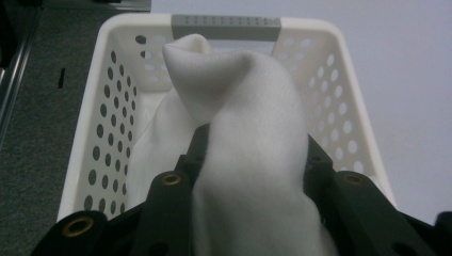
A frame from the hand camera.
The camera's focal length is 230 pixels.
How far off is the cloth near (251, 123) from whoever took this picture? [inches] The z-distance from the camera to the cloth near (251, 123) is 3.0 inches.
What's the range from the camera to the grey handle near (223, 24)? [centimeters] The grey handle near (223, 24) appears at a camera distance of 16.6 centimeters.
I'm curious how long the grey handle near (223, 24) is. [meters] The length of the grey handle near (223, 24) is about 0.078 meters.
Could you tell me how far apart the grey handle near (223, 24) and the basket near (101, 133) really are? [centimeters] Measured in 3D, the distance from the grey handle near (223, 24) to the basket near (101, 133) is 11.1 centimeters.
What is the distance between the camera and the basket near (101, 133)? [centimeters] From the viewpoint of this photo, the basket near (101, 133) is 14.1 centimeters away.
